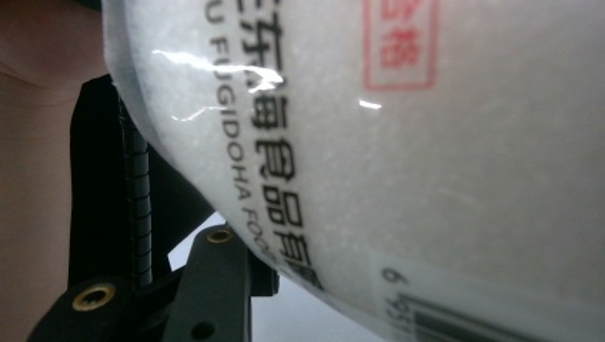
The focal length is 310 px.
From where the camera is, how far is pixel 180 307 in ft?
0.215

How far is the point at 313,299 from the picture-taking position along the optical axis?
252 millimetres

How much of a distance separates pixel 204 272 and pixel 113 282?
0.070 feet

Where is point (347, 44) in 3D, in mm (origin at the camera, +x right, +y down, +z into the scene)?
(7, -18, 45)

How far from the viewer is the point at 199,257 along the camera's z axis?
8.2 cm

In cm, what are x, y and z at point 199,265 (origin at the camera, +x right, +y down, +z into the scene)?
(-2.6, 2.4, 7.9)

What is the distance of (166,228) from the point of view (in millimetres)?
404

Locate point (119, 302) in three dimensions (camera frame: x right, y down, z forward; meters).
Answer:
(-0.041, 0.030, 0.069)

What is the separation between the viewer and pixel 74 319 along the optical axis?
0.064 metres

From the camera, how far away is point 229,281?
74 mm

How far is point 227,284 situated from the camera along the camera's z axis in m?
0.073

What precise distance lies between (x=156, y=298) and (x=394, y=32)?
0.264ft

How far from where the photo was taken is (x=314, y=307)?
0.810ft

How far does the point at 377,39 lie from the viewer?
0.141ft
